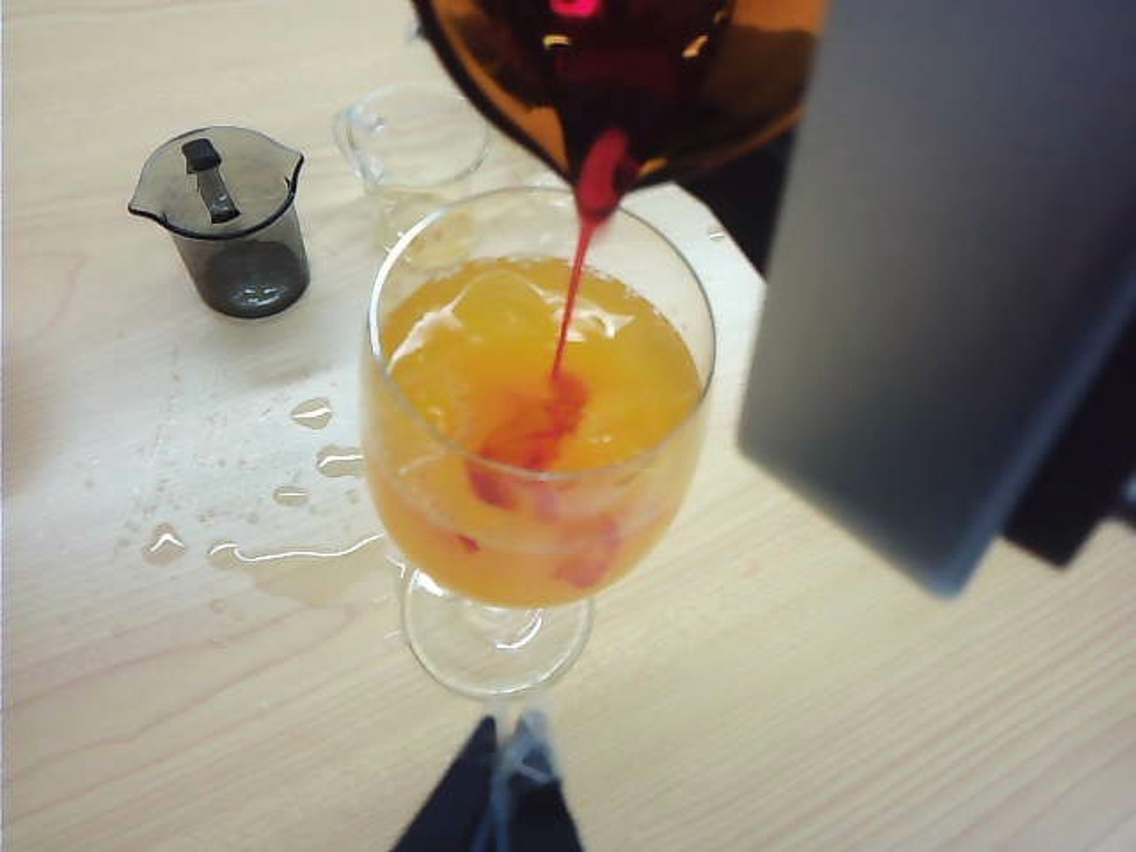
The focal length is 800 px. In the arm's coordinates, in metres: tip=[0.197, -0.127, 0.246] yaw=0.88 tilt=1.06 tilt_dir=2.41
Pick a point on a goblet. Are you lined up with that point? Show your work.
Goblet: pixel (533, 409)
Going straight down, the gripper lands: below the image
Offset right in the image ≈ 0.001 m
Offset up in the image ≈ 0.072 m
Image right, in the arm's axes = (cos(yaw), sin(yaw)) = (cos(0.88), sin(0.88)) = (0.637, 0.771)
Image up, in the arm's axes = (-sin(yaw), cos(yaw)) = (-0.771, 0.637)
Move = offset right × image right + offset up × image up = 0.001 × (0.637, 0.771) + 0.072 × (-0.771, 0.637) = (-0.055, 0.047) m
New position = tip + move = (0.197, -0.127) + (-0.055, 0.047) = (0.142, -0.080) m
Length of the move = √((-0.055)² + 0.047²) = 0.072 m
Lined up (within 0.02 m)? 0.072 ≥ 0.02, so no
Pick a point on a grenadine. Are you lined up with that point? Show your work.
Grenadine: pixel (604, 174)
Going straight down, the gripper lands: below the image
Offset right in the image ≈ 0.008 m
Offset up in the image ≈ 0.073 m
Image right, in the arm's axes = (cos(yaw), sin(yaw)) = (cos(0.88), sin(0.88)) = (0.637, 0.771)
Image up, in the arm's axes = (-sin(yaw), cos(yaw)) = (-0.771, 0.637)
Move = offset right × image right + offset up × image up = 0.008 × (0.637, 0.771) + 0.073 × (-0.771, 0.637) = (-0.051, 0.053) m
New position = tip + move = (0.197, -0.127) + (-0.051, 0.053) = (0.146, -0.074) m
Length of the move = √((-0.051)² + 0.053²) = 0.074 m
Lined up (within 0.02 m)? 0.074 ≥ 0.02, so no
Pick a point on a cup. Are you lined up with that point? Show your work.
Cup: pixel (604, 54)
Going straight down, the gripper lands: below the image
Offset right in the image ≈ 0.007 m
Offset up in the image ≈ 0.090 m
Image right, in the arm's axes = (cos(yaw), sin(yaw)) = (cos(0.88), sin(0.88)) = (0.637, 0.771)
Image up, in the arm's axes = (-sin(yaw), cos(yaw)) = (-0.771, 0.637)
Move = offset right × image right + offset up × image up = 0.007 × (0.637, 0.771) + 0.090 × (-0.771, 0.637) = (-0.065, 0.063) m
New position = tip + move = (0.197, -0.127) + (-0.065, 0.063) = (0.132, -0.064) m
Length of the move = √((-0.065)² + 0.063²) = 0.091 m
Lined up (within 0.02 m)? 0.091 ≥ 0.02, so no
